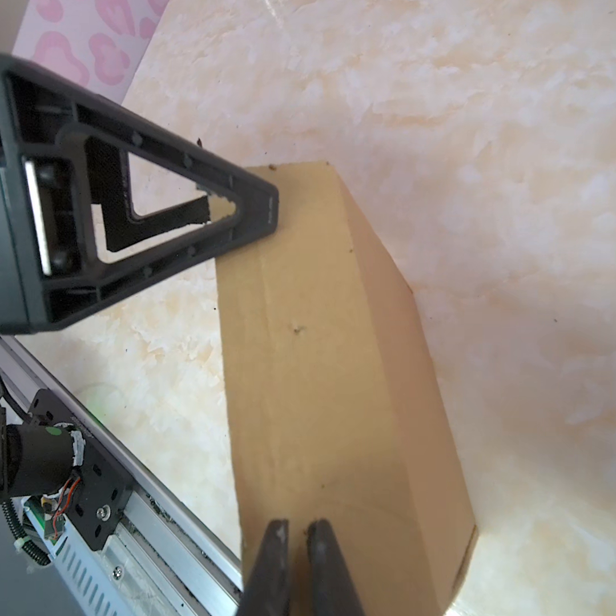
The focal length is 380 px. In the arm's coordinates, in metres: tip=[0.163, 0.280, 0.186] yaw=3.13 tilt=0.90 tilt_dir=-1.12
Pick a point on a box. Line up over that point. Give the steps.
Box: pixel (315, 365)
Where the gripper would land: (433, 489)
Offset right in the picture ~ -0.001 m
Offset up in the picture ~ 0.045 m
Picture right, in the arm's axes = (cos(yaw), sin(yaw)) = (cos(3.13), sin(3.13)) = (-1.000, 0.012)
Picture up, in the arm's axes = (-sin(yaw), cos(yaw)) = (-0.012, -1.000)
Move = offset right * picture right + offset up * picture up = -0.001 * (-1.000, 0.012) + 0.045 * (-0.012, -1.000) = (0.000, -0.045) m
Goal = tip + move = (0.163, 0.280) + (0.000, -0.045) = (0.163, 0.235) m
Length of the move = sqrt(0.000**2 + (-0.045)**2) = 0.045 m
Lined up to begin with (within 0.02 m)? 0.045 >= 0.02, so no
